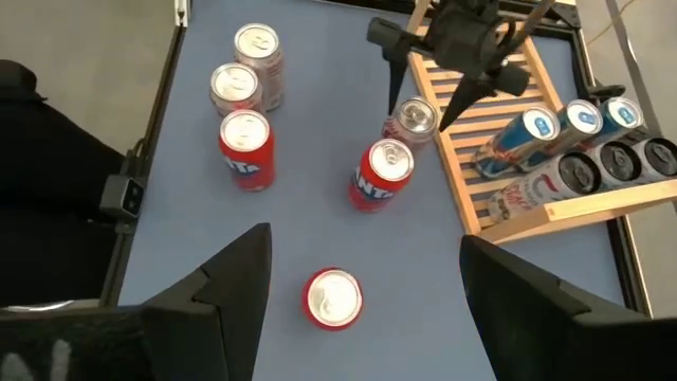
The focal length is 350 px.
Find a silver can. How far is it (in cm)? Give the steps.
Position in the image: (409, 126)
Opposite edges: (399, 139), (430, 105)
Apparent size = √((430 − 399)² + (139 − 105)²) = 46 px
Actual size ≈ 6.0 cm
Distance from the camera = focal length × actual size ÷ apparent size = 350 × 6.0 ÷ 46 = 45.7 cm
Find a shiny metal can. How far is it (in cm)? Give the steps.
Position in the image: (332, 291)
Opposite edges: (332, 268), (332, 330)
Apparent size = 330 − 268 = 62 px
Actual size ≈ 5.9 cm
Distance from the camera = focal length × actual size ÷ apparent size = 350 × 5.9 ÷ 62 = 33.3 cm
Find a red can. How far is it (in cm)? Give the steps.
Position in the image: (248, 138)
Opposite edges: (222, 151), (273, 149)
Apparent size = √((273 − 222)² + (151 − 149)²) = 51 px
Actual size ≈ 5.6 cm
Distance from the camera = focal length × actual size ÷ apparent size = 350 × 5.6 ÷ 51 = 38.4 cm
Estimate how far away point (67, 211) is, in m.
0.643
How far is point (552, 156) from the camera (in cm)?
48.8
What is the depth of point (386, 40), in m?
0.355
